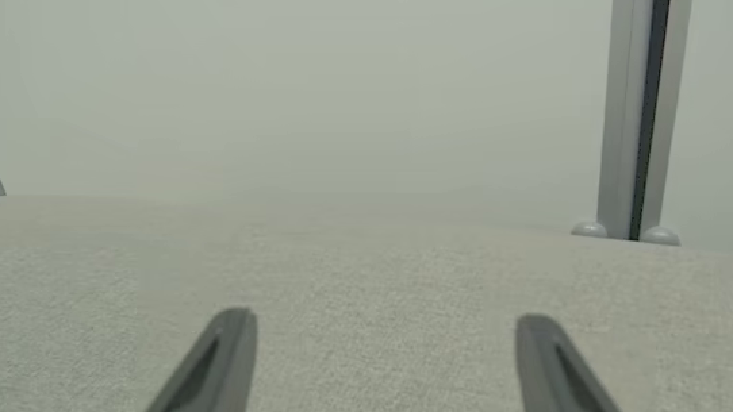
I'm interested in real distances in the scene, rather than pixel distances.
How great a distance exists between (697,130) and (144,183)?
738 millimetres

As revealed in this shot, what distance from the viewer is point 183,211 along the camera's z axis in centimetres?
53.8

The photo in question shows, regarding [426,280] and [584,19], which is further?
[584,19]

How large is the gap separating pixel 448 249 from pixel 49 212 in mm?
361

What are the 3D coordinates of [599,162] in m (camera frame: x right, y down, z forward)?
(0.241, -0.045, 0.688)

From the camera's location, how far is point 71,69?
37.92 inches

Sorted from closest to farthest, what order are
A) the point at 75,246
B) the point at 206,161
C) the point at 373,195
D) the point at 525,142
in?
the point at 75,246, the point at 525,142, the point at 373,195, the point at 206,161

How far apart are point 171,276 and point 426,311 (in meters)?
0.172

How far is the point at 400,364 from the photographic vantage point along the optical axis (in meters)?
0.306

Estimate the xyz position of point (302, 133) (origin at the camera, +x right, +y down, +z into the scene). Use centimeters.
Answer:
(-8.1, -8.9, 83.5)

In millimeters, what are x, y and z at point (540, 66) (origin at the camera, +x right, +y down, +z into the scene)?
(173, -138, 677)

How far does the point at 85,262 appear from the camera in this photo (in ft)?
1.497

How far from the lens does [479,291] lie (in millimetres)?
366

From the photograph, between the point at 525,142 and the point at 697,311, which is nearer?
the point at 697,311

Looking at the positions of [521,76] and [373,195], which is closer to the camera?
[521,76]

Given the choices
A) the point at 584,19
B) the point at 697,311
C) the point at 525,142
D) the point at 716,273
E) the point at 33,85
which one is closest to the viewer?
the point at 697,311

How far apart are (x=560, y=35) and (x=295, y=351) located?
1.533 feet

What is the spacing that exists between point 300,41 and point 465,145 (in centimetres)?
22.4

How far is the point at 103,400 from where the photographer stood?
303mm

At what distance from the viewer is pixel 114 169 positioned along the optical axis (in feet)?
3.314

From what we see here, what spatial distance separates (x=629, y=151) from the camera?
679 millimetres

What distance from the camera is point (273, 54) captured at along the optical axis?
808 mm

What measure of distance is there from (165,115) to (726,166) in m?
0.690
